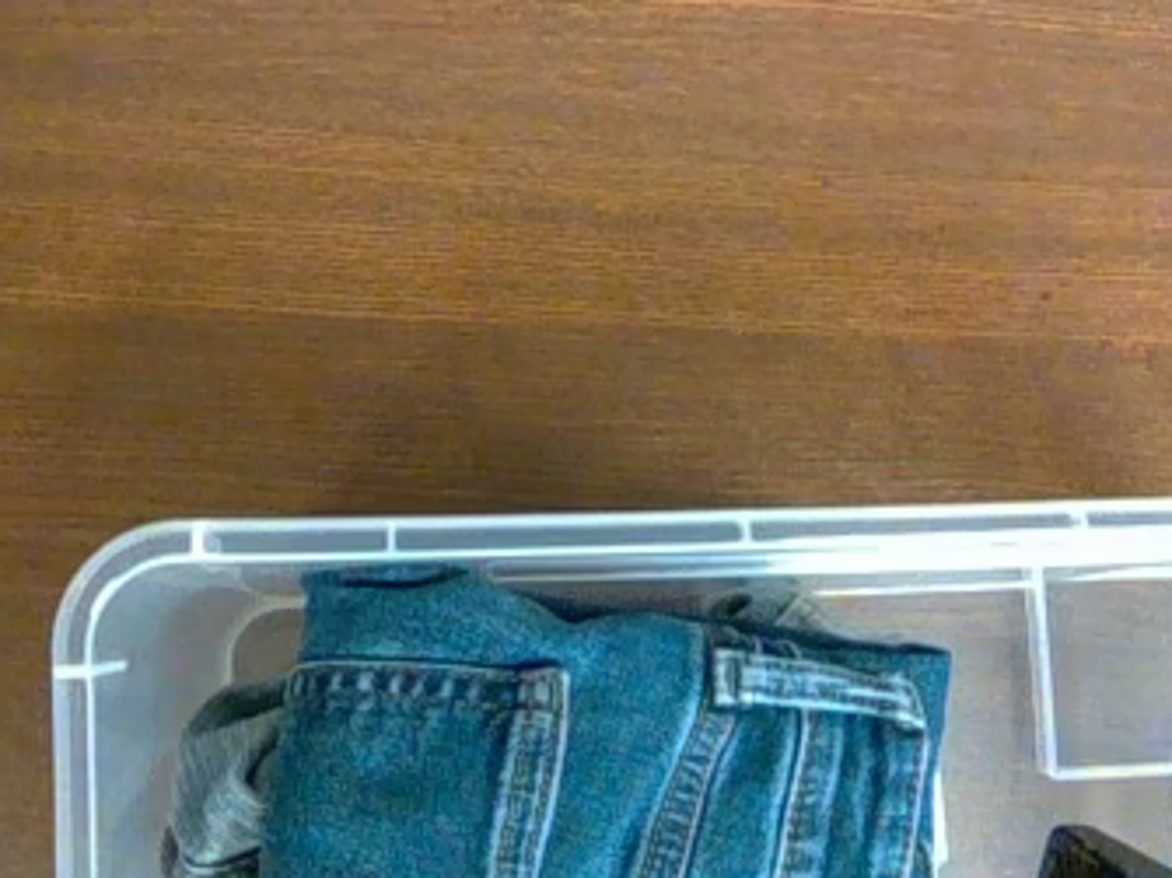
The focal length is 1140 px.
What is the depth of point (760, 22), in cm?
42.1
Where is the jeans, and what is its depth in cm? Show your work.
Location: (551, 834)
Edge pixels: (169, 843), (935, 843)
Size in pixels = 935 - 169 = 766 px
True size: about 19.5 cm
Distance from the camera = focal length * true size / size in pixels = 1140 * 19.5 / 766 = 29.0 cm
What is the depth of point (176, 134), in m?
0.40
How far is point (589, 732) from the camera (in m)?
0.27
